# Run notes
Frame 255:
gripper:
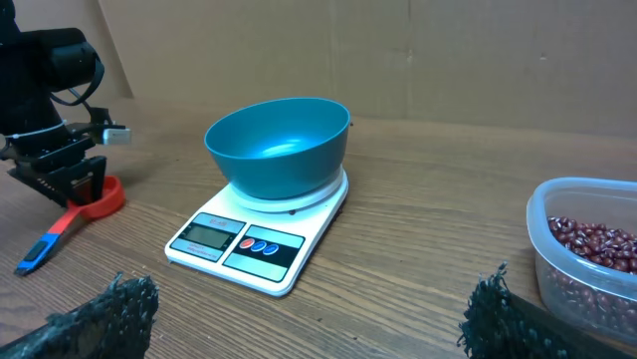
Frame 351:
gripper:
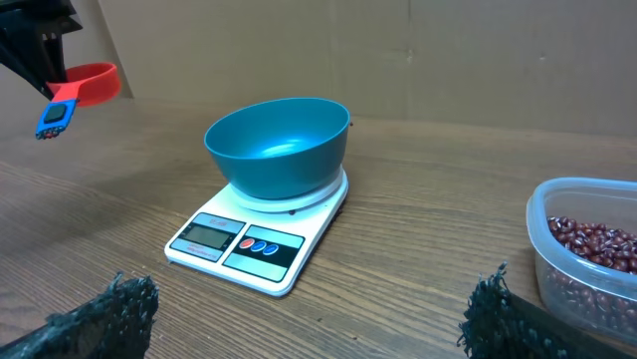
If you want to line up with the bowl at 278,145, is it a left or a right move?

left

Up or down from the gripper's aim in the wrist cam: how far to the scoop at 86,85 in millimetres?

24 mm up

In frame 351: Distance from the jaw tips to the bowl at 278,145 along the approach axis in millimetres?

359 mm

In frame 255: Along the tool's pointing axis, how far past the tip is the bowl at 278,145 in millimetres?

360 mm

